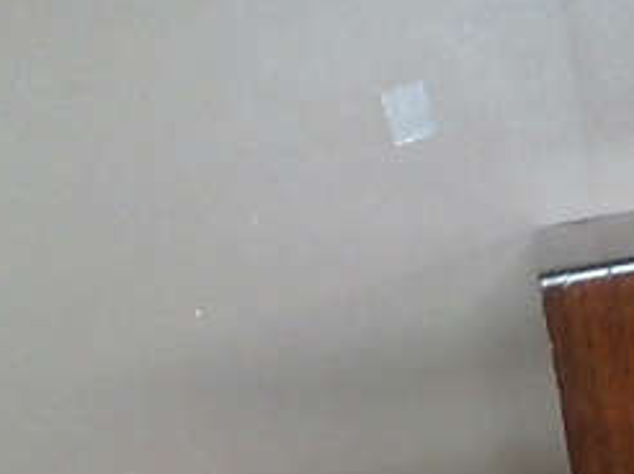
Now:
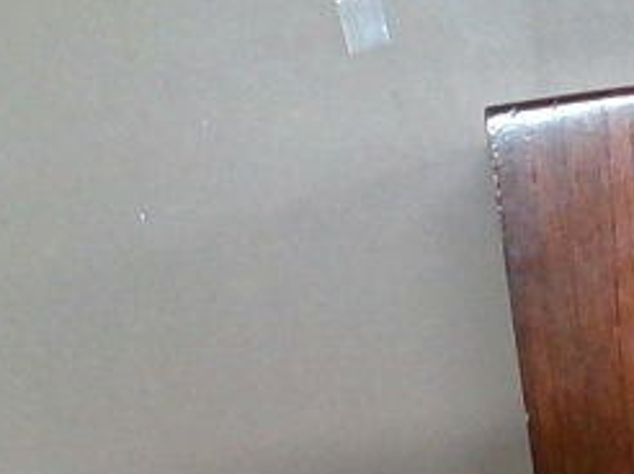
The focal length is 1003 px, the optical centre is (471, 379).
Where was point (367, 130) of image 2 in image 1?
[416, 219]
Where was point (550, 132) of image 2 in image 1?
[604, 298]
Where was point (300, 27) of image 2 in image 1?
[344, 120]
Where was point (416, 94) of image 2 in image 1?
[463, 181]
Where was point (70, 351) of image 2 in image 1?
[136, 443]
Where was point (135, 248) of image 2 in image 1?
[193, 343]
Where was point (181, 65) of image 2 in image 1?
[229, 163]
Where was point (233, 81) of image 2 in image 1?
[280, 176]
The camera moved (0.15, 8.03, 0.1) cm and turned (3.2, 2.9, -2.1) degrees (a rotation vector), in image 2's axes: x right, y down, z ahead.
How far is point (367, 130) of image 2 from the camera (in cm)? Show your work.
Same point in image 1: (416, 219)
Lens distortion: small
Without the rotation = (416, 219) rotated by (-3.2, -2.9, 2.1) degrees = (370, 273)
Shift in y = 273 - 130 = 143 px
Pixels from centre = 273 - 379 = -106 px
Depth = (focal length · move down - pixels from centre · move ahead) / shift = (1003 · 8.03 - (-106) · 0.1) / 143 = (8054.09 - (-10.6)) / 143 = 8064.69 / 143 = 56.4 cm
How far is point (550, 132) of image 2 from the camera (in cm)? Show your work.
Same point in image 1: (604, 298)
Lens distortion: small
Without the rotation = (604, 298) rotated by (-3.2, -2.9, 2.1) degrees = (554, 358)
Shift in y = 358 - 132 = 226 px
Pixels from centre = 358 - 379 = -21 px
Depth = (focal length · move down - pixels from centre · move ahead) / shift = (1003 · 8.03 - (-21) · 0.1) / 226 = (8054.09 - (-2.1)) / 226 = 8056.19 / 226 = 35.6 cm
